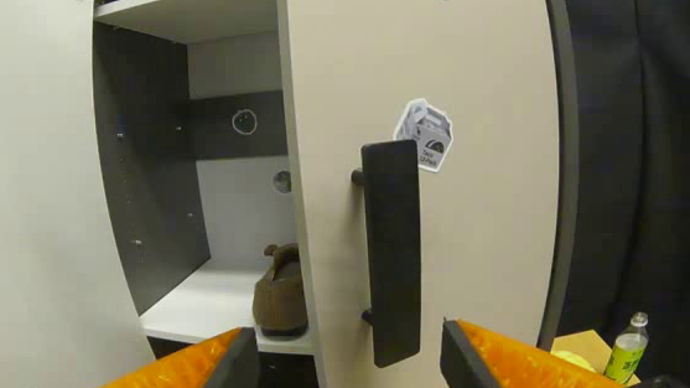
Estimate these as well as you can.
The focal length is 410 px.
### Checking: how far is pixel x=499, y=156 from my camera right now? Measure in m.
0.318 metres.

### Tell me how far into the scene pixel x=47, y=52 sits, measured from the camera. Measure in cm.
28.0 centimetres.

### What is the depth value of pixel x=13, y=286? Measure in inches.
9.6 inches.

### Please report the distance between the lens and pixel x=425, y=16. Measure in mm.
269 millimetres.

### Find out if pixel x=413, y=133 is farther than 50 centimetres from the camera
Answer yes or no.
No.

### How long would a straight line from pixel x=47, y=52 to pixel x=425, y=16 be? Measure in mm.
350 millimetres.

